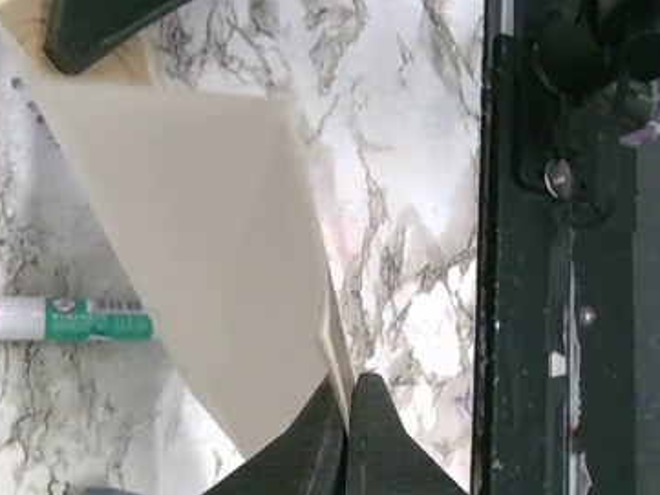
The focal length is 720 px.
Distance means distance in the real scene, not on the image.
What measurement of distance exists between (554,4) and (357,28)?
6.49 inches

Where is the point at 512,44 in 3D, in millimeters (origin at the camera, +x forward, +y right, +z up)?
(503, 129, 142)

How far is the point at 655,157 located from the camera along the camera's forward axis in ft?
1.791

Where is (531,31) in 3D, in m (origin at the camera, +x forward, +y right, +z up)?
(0.505, 0.142, 0.151)

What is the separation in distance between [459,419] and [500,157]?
0.578ft

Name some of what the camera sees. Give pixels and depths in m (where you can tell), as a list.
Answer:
- letter (191,198)
- black rail (529,220): 0.482 m
- green-and-white glue stick (72,322): 0.335 m

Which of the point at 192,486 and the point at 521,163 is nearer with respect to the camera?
the point at 192,486

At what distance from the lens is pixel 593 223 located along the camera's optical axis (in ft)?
1.646

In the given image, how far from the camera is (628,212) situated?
1.713 feet

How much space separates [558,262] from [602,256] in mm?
42

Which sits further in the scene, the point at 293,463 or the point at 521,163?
the point at 521,163

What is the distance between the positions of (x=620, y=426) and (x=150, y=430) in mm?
318

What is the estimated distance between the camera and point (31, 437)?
1.098 ft

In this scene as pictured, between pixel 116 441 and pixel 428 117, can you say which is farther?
pixel 428 117

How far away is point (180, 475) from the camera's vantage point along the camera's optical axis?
14.09 inches

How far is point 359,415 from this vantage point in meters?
0.115

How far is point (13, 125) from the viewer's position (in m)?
0.362

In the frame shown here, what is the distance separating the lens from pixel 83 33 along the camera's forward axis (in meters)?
0.234
